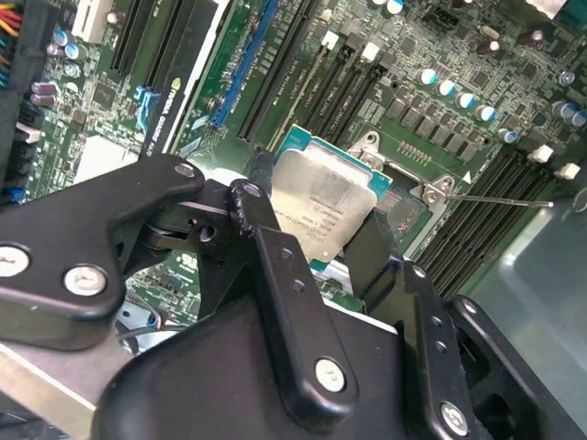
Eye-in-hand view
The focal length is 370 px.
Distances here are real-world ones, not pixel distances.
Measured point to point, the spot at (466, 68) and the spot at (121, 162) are 213 mm apart.
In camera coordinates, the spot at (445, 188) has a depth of 233 mm.
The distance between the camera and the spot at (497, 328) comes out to 108 mm.
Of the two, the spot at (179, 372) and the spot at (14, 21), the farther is the spot at (14, 21).
